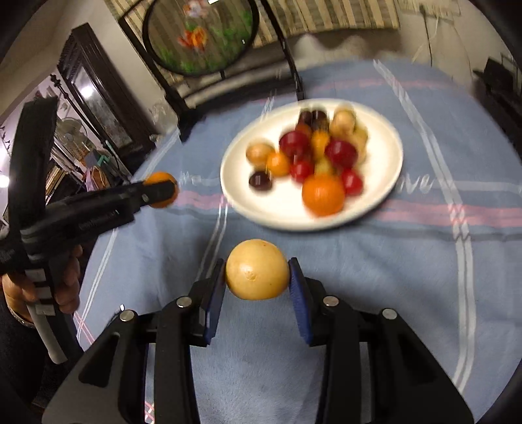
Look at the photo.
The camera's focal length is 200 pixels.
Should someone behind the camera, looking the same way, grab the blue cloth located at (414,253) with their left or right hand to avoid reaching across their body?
right
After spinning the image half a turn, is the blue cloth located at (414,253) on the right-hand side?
no
